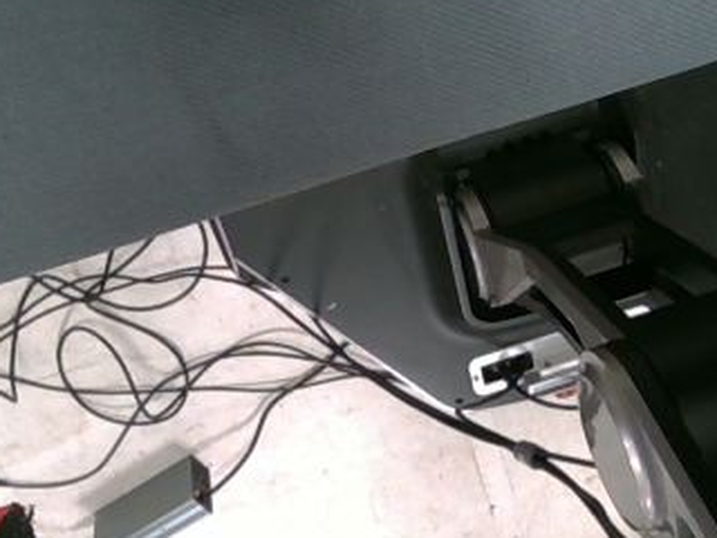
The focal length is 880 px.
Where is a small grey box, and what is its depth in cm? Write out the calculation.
Pixel: (166, 503)
Edges: (135, 486), (164, 537)
Size in pixels = sqrt((164 - 135)**2 + (537 - 486)**2) = 59 px
Physical size ~ 10.0 cm
Depth = focal length * physical size / size in pixels = 880 * 10.0 / 59 = 149.2 cm
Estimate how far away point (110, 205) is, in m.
0.180
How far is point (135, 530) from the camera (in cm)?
142.3
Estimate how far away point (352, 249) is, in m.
0.887
